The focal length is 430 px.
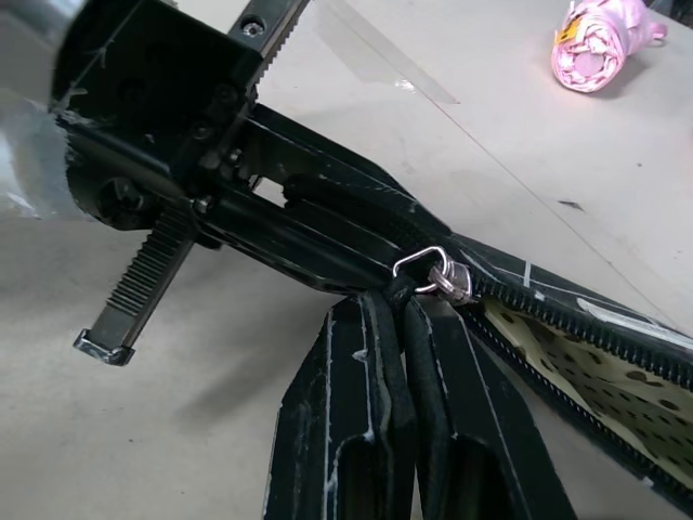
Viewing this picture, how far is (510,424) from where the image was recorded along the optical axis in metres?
0.06

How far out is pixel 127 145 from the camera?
86 millimetres

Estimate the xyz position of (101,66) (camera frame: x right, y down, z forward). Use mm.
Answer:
(-46, -37, 81)

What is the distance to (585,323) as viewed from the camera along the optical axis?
0.10 m

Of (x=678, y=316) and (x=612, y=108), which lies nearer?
(x=678, y=316)

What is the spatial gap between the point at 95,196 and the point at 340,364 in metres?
0.07

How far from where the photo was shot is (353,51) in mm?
341

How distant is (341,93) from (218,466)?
9.69 inches

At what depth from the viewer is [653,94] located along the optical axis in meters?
0.35

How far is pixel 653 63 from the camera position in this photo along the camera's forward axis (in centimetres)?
38.3

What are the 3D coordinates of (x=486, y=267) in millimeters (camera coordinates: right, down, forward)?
(33, 1, 96)

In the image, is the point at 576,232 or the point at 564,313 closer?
the point at 564,313

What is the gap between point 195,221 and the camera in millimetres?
114

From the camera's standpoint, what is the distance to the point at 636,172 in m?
0.28

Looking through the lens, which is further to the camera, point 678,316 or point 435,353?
point 678,316

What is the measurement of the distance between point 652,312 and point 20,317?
0.28 m

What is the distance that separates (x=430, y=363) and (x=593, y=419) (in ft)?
0.21

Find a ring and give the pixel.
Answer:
[443,277]
